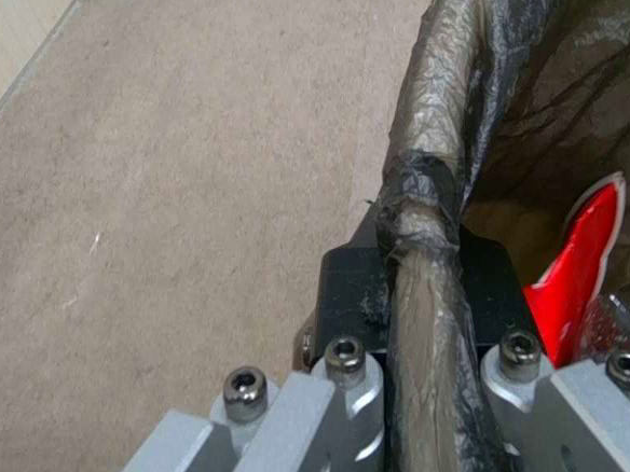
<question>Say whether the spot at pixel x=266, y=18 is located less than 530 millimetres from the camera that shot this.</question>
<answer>no</answer>
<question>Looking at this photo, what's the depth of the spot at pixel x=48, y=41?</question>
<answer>130.2 centimetres</answer>
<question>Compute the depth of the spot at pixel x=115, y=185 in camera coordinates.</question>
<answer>94.0 centimetres</answer>
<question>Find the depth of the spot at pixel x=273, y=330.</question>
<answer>67.2 centimetres</answer>
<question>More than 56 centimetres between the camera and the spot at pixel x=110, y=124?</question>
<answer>yes</answer>
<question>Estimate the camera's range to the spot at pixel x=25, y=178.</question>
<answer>105.0 centimetres</answer>
